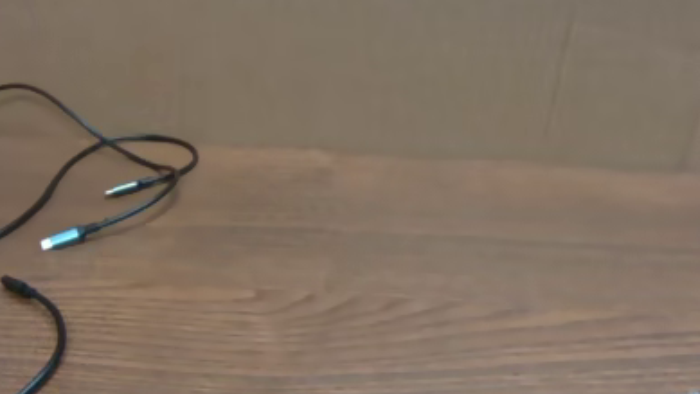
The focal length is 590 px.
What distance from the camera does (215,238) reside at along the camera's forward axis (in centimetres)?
46.1

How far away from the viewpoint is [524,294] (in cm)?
40.8

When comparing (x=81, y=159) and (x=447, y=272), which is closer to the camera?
(x=447, y=272)

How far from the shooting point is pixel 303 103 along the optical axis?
2.003ft

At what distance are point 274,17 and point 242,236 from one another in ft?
0.765

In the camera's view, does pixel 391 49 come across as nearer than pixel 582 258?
No

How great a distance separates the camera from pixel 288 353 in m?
0.347

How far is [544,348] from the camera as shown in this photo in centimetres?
35.9

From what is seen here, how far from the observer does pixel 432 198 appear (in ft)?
1.745

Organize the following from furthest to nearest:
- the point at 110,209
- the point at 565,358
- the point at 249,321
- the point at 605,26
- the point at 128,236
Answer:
the point at 605,26, the point at 110,209, the point at 128,236, the point at 249,321, the point at 565,358

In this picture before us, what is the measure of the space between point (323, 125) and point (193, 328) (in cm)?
30.8

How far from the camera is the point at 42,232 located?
46.2 centimetres

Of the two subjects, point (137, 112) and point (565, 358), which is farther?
point (137, 112)

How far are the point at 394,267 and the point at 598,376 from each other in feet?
0.518

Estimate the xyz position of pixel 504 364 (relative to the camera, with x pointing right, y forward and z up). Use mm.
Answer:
(93, 345, -100)

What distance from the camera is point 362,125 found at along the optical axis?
617mm

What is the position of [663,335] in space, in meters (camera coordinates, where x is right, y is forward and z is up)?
(0.202, 0.371, -0.089)

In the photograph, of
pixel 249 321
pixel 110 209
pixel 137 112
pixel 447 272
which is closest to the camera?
pixel 249 321

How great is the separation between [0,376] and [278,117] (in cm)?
37.0

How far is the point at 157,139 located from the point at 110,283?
0.847 ft

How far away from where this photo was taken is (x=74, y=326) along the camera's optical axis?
364 millimetres

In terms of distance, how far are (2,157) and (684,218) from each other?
651 millimetres

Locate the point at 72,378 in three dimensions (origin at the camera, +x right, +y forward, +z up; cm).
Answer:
(-15.7, 32.4, -10.3)
